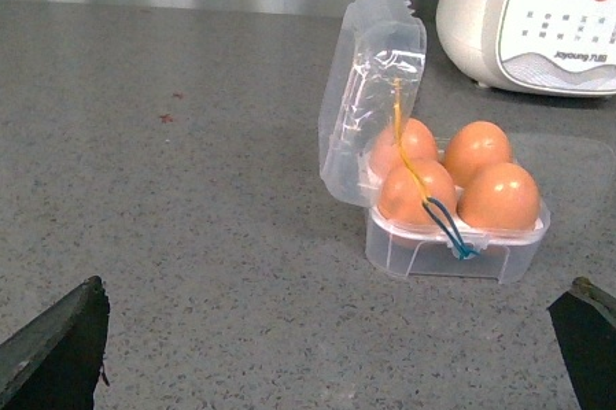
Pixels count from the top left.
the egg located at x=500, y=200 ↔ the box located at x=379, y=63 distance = 4in
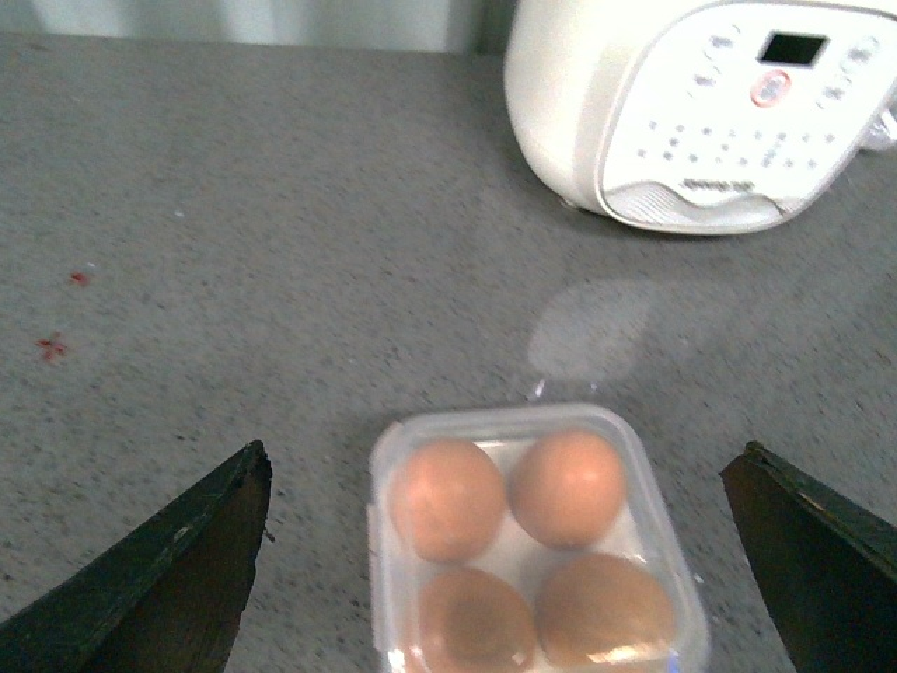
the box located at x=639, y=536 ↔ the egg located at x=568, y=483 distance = 1in
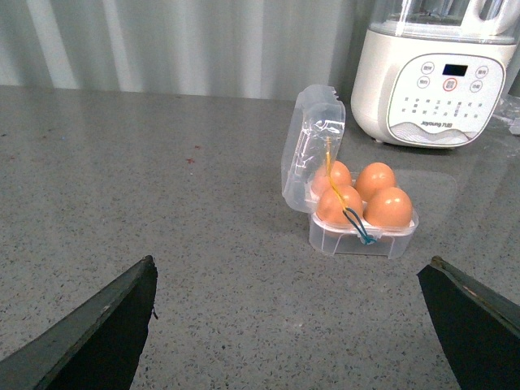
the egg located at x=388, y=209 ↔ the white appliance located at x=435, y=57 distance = 11in
